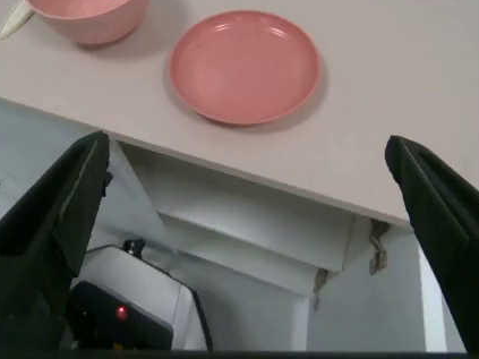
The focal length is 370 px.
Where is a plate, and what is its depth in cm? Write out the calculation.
Location: (245, 65)
Endpoints: (169, 68), (321, 68)
Span in pixels = 321 - 169 = 152 px
Real span ~ 17.3 cm
Depth = focal length * real span / span in pixels = 370 * 17.3 / 152 = 42.1 cm
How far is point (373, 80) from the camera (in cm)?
43.5
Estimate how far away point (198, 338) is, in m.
1.00
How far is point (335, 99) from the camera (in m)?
0.42
